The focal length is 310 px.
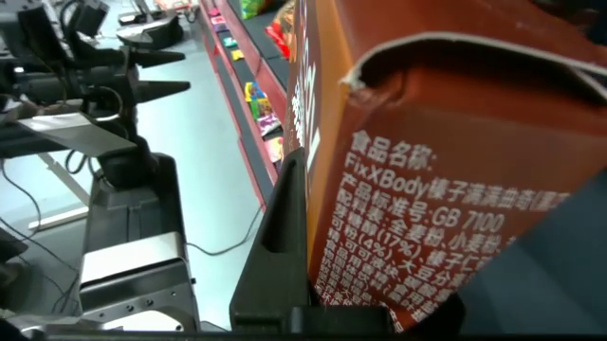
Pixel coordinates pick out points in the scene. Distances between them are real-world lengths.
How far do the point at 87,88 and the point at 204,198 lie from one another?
120.7cm

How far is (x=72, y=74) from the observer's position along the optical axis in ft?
1.334

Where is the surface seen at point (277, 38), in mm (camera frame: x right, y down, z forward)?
(-54, -278, 647)

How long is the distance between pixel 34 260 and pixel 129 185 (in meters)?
1.345

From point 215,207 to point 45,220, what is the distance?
34.32 inches

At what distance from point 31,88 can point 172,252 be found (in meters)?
0.287

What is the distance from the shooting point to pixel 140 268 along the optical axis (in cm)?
44.8

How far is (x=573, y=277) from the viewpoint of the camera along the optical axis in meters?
0.274

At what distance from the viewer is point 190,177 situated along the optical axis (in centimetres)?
168.7

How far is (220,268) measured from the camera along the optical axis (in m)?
1.295

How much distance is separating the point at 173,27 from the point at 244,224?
94.21 inches

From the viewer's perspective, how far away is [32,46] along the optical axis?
0.378m

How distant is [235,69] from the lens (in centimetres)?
141.0

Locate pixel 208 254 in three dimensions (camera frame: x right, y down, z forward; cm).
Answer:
(-41.5, 36.8, 135.0)

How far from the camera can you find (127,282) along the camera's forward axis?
1.382 ft

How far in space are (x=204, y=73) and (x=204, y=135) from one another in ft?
2.656

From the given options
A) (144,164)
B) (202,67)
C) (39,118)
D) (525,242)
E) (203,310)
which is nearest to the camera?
(525,242)

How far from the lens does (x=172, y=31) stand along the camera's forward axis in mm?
2919

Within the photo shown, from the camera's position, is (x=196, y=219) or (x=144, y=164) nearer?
(x=144, y=164)

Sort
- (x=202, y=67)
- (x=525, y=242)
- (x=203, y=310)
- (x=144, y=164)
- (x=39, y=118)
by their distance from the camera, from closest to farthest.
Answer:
(x=525, y=242), (x=39, y=118), (x=144, y=164), (x=203, y=310), (x=202, y=67)

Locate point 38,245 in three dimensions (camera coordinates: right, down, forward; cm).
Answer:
(-127.0, 36.3, 146.7)

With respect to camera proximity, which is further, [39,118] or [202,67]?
[202,67]

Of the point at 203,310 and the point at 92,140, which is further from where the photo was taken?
the point at 203,310
